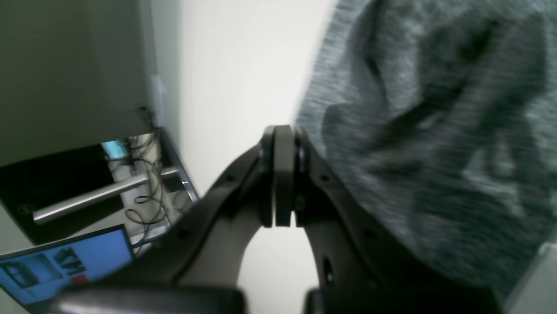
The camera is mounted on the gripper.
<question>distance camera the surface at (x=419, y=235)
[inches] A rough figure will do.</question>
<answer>6 in</answer>
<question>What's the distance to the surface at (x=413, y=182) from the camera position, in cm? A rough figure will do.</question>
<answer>14 cm</answer>
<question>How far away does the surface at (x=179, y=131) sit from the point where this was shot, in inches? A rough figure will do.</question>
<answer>21 in</answer>
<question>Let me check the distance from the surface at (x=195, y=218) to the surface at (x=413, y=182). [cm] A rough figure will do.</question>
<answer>12 cm</answer>
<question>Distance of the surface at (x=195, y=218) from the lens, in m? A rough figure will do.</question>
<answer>0.07 m</answer>
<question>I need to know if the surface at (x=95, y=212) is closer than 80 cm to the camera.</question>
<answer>no</answer>
